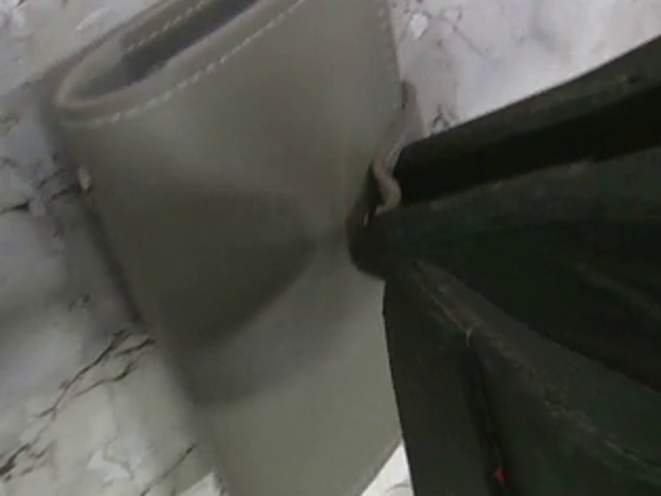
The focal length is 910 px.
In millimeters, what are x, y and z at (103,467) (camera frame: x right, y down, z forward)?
(-46, 44, 182)

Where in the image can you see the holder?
(241,197)

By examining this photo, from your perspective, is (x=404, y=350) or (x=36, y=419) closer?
(x=404, y=350)

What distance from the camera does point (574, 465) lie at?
0.080 m

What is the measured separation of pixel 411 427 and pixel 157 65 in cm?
7.3

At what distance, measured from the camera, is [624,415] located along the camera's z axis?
0.287 ft

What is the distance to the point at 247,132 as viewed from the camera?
0.153 m

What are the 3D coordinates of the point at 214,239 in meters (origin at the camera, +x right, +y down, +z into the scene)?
(-0.020, -0.002, 0.155)

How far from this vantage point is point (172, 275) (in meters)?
0.156

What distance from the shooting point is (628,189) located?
5.26 inches

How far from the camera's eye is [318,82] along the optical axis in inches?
6.40

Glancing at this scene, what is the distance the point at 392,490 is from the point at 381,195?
0.350 feet

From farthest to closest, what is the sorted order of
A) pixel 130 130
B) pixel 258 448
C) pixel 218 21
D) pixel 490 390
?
pixel 258 448, pixel 218 21, pixel 130 130, pixel 490 390

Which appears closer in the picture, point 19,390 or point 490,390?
point 490,390

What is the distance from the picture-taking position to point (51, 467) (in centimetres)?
17.2

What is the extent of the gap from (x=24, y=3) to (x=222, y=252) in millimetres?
54

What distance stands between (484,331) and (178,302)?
66 millimetres

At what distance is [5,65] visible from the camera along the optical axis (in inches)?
5.59
